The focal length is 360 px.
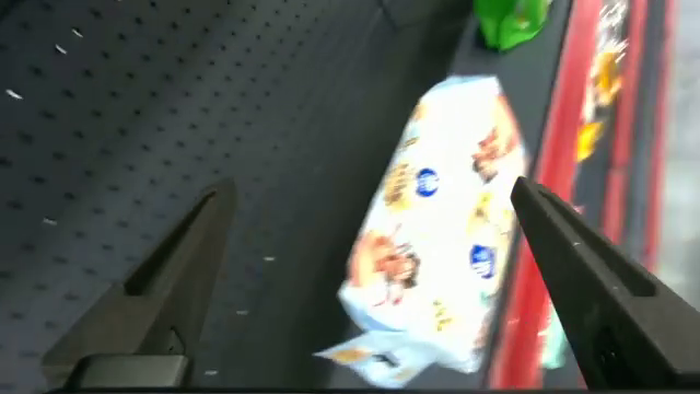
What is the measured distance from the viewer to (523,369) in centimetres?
26.3

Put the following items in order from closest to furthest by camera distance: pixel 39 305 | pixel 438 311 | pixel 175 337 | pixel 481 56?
pixel 175 337 < pixel 438 311 < pixel 39 305 < pixel 481 56

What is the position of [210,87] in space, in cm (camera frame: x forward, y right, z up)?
(42.2, -16.4, 13.9)

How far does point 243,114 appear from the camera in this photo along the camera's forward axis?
0.452 meters

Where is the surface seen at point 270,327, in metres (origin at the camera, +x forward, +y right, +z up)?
(0.436, -0.095, -0.150)

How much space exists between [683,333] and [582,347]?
0.077ft

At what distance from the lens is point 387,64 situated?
2.053ft

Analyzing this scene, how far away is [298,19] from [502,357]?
488 mm

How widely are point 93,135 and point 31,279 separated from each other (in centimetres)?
13.5

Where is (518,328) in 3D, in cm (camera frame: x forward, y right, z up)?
(27.6, 13.2, -9.6)

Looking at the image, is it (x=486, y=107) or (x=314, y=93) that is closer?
(x=486, y=107)

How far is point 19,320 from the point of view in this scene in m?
0.296

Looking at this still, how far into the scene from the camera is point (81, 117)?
320 mm

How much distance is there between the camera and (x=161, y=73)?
1.226ft

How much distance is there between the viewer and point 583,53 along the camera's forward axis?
386 mm

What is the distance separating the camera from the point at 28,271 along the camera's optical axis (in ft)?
0.985

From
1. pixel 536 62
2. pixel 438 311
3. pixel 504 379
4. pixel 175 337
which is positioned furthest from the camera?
pixel 536 62

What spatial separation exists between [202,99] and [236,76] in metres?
0.059

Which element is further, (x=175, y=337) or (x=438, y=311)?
(x=438, y=311)

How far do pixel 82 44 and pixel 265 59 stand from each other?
8.34 inches

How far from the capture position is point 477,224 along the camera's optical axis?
0.254m

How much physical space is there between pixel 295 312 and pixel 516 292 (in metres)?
0.250

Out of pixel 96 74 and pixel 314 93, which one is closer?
pixel 96 74
